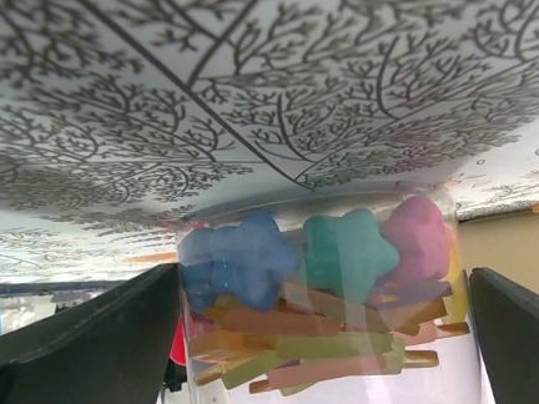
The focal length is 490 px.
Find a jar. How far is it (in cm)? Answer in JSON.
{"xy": [335, 362], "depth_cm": 11.5}
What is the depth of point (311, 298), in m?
0.115
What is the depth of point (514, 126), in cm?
8.3
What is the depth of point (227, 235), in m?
0.121
